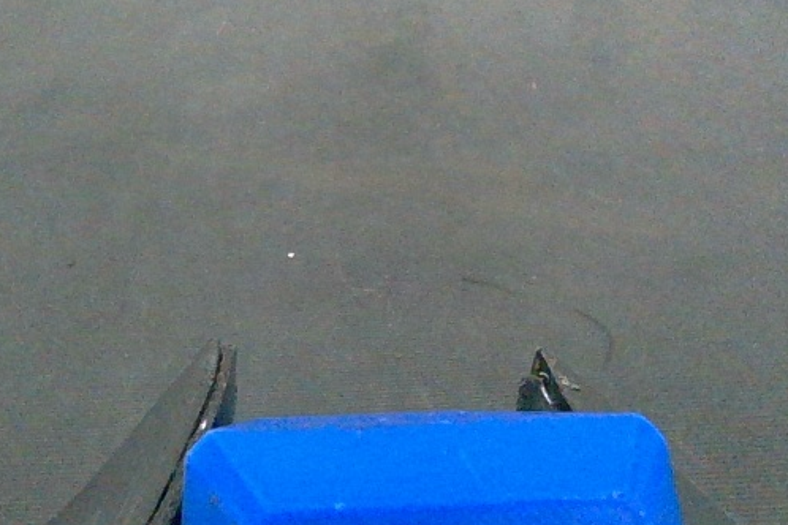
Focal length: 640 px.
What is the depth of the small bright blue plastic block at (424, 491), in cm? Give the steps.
True size ≈ 4.7 cm
Opposite edges: (185, 491), (674, 491)
Size in the image = 674 − 185 = 489 px
Depth = focal length × true size / size in the image = 640 × 4.7 / 489 = 6.2 cm
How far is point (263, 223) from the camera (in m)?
0.453
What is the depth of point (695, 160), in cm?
47.9
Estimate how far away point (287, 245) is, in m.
0.434
